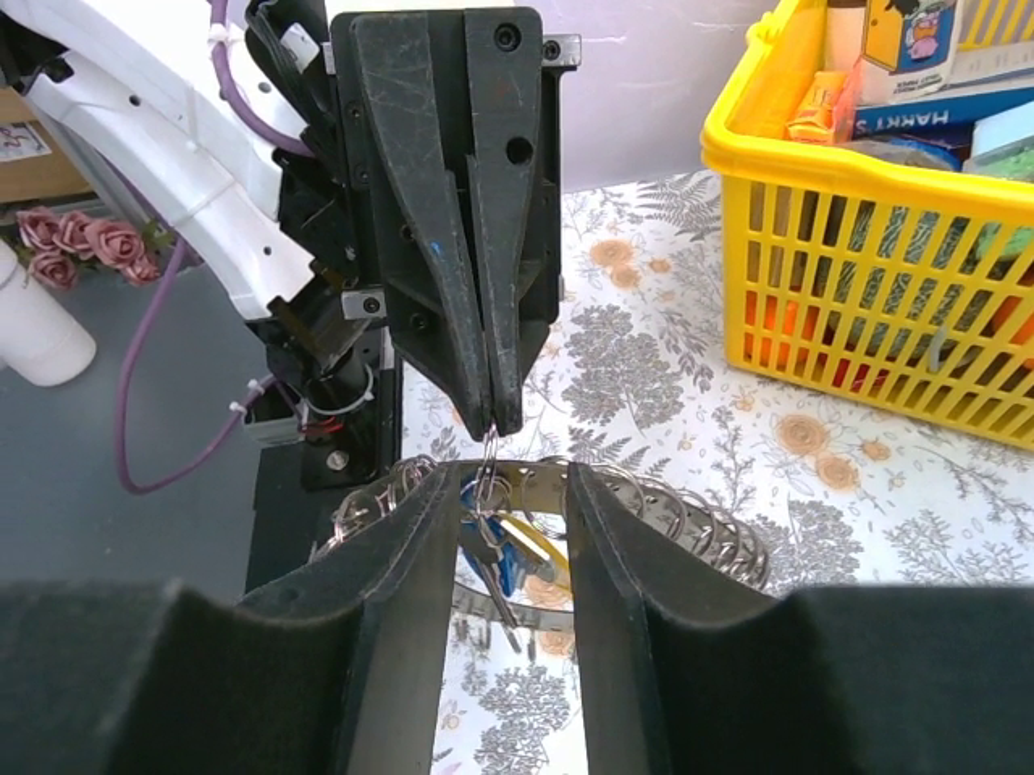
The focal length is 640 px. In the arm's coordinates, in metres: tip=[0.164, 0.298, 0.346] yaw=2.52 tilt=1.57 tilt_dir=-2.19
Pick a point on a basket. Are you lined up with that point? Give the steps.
Basket: at (881, 278)
Going straight down, the gripper lands at: (583, 754)
Gap right in the picture: about 0.216 m
Gap up in the picture: about 0.241 m
Picture right, in the arm's axes = (cos(yaw), sin(yaw)) = (cos(2.52), sin(2.52)) = (-0.813, 0.582)
Picture up, in the arm's axes = (-sin(yaw), cos(yaw)) = (-0.582, -0.813)
Move = gap right * picture right + gap up * picture up = 0.216 * (-0.813, 0.582) + 0.241 * (-0.582, -0.813) = (-0.316, -0.070) m
Goal = tip + move = (0.164, 0.298) + (-0.316, -0.070) = (-0.152, 0.228) m
Distance to move = sqrt((-0.316)^2 + (-0.070)^2) = 0.324 m
Lined up (within 0.02 m)? 0.324 >= 0.02, so no
